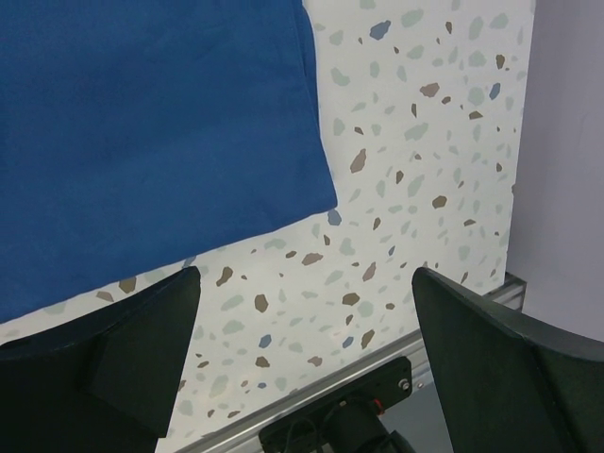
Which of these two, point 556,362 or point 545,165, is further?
point 545,165

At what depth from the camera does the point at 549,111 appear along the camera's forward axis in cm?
39.4

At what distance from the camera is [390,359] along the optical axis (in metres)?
0.453

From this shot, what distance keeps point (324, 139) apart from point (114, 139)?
153 mm

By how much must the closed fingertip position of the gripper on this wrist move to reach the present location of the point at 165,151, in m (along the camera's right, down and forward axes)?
(-0.093, -0.071, 0.093)

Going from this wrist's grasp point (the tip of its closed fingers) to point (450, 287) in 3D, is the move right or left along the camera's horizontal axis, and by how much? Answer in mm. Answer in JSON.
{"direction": "right", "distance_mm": 46}

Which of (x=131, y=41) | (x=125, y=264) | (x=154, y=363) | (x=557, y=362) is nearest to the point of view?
(x=557, y=362)

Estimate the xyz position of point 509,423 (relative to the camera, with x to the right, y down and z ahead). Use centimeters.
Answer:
(4.3, 4.2, 8.0)

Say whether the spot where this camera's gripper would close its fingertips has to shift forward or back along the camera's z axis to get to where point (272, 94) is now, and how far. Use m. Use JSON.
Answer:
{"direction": "forward", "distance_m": 0.098}

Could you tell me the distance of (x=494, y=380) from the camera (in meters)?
0.086

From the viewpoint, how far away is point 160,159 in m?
0.243

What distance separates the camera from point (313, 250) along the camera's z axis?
0.342m

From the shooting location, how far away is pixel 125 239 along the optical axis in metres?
0.255

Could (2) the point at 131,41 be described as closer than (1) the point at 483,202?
Yes

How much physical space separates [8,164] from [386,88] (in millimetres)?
269

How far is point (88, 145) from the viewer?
226 millimetres

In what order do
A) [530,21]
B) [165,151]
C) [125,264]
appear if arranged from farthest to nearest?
[530,21] → [125,264] → [165,151]

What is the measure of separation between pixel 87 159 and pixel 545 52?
0.431m

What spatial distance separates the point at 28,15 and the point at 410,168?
0.294 m

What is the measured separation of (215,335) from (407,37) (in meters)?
0.301

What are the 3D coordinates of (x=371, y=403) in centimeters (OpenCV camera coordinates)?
(7.6, 21.2, 45.7)

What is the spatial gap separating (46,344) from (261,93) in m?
0.207

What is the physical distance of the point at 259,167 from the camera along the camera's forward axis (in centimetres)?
26.4

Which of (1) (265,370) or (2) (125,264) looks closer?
(2) (125,264)

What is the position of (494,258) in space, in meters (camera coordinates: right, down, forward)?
(0.232, 0.032, 0.465)

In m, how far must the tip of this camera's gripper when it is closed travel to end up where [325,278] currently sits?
0.214

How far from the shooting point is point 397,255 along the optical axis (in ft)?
1.281
